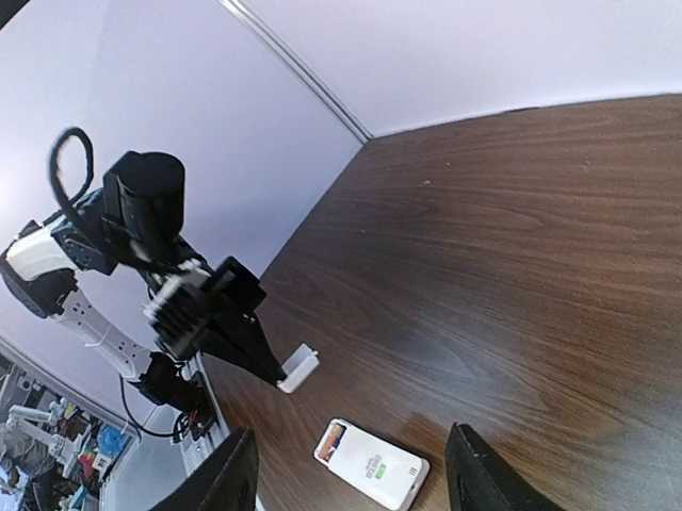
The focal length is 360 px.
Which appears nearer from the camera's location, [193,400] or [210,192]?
[193,400]

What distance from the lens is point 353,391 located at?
1.338ft

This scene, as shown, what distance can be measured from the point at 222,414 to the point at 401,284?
1.276 ft

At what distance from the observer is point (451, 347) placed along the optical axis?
0.35 m

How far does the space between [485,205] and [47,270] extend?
1.902ft

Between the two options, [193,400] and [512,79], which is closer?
[512,79]

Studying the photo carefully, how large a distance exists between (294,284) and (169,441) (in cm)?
43.8

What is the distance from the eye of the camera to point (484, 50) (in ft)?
1.67

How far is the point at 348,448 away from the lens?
334mm

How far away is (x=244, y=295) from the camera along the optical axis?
316 millimetres

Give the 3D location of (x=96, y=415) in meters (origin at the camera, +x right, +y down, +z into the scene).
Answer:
(-0.631, 0.411, 0.699)

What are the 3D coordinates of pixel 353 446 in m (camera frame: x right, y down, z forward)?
(0.007, 0.196, 0.332)

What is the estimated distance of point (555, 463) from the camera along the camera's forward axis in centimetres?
20.8

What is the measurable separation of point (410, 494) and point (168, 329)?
237 millimetres

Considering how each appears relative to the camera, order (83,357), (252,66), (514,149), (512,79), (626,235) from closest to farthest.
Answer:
(626,235) < (514,149) < (512,79) < (83,357) < (252,66)

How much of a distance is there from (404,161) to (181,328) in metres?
0.60

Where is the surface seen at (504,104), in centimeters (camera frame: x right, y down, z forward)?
(28.5, -26.7, 57.2)

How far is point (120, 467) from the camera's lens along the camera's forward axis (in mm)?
723

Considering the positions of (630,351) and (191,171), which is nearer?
(630,351)

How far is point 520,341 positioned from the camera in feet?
0.99

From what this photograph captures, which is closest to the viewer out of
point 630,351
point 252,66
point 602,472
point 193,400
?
point 602,472

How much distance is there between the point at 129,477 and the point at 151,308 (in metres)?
0.80

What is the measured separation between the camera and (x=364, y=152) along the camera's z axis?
89.4 centimetres
